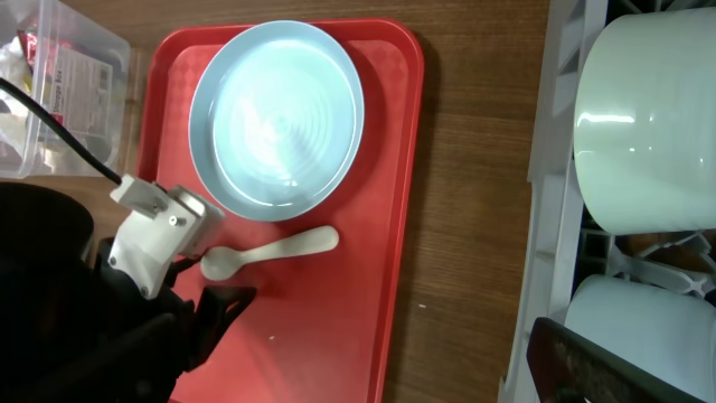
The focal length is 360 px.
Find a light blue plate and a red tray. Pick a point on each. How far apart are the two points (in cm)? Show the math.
Light blue plate: at (276, 115), depth ≈ 34.9 cm
Red tray: at (302, 350), depth ≈ 33.4 cm
Offset in the image plane ≈ 22.2 cm
Depth offset = 34.9 - 33.4 = 1.5 cm
Total distance = √(offset in the image plane² + depth offset²) = √(22.2² + 1.5²) = 22.3 cm
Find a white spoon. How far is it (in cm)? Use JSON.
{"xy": [222, 261], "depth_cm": 35.6}
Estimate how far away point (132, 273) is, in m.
0.255
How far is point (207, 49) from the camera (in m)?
0.382
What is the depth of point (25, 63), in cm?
45.6
